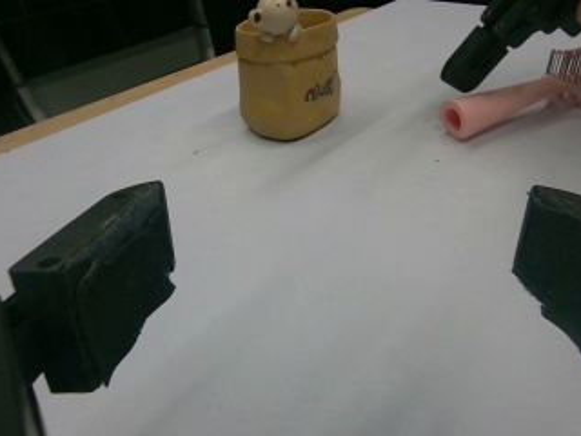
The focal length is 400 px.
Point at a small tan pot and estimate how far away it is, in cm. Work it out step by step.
Location: (287, 69)
Opposite edges: (286, 38), (293, 139)
Span in pixels = √((293 - 286)² + (139 - 38)²) = 101 px
True span ≈ 7.1 cm
Distance from the camera = focal length × true span / span in pixels = 400 × 7.1 / 101 = 28.1 cm
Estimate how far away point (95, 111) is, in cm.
43.6
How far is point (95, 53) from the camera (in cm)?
157.3
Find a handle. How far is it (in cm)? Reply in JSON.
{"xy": [472, 113], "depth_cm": 27.2}
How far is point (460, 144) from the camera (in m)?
0.285
